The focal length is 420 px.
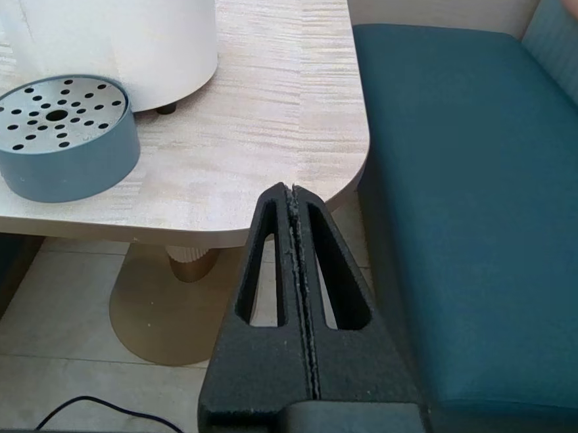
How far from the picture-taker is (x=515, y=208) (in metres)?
0.807

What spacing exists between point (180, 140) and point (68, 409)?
2.698 ft

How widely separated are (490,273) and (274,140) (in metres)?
0.474

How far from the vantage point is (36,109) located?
339 mm

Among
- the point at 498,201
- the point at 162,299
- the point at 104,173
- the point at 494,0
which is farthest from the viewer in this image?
the point at 494,0

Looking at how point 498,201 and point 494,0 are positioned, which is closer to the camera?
point 498,201

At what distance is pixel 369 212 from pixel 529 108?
1.511ft

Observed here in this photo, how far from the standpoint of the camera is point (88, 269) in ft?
3.814

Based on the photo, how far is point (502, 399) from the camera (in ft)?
1.866

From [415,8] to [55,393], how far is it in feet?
4.794

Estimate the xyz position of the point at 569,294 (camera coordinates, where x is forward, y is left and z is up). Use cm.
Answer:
(68.3, -42.7, -11.9)

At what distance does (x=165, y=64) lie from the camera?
38.3cm

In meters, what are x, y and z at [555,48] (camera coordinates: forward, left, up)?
(1.197, -0.712, 0.451)

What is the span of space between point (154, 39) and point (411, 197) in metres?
0.580

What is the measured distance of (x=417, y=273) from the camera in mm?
711

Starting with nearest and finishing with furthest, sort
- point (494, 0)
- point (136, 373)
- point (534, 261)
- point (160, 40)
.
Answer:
1. point (160, 40)
2. point (534, 261)
3. point (136, 373)
4. point (494, 0)

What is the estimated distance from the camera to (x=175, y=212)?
32.8cm

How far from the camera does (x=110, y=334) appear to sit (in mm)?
1037

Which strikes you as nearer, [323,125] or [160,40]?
[160,40]

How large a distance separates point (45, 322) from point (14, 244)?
219 mm

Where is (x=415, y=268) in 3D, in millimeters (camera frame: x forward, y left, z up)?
(718, -206, -85)

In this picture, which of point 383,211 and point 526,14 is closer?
point 383,211

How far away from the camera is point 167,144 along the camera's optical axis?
38.9cm
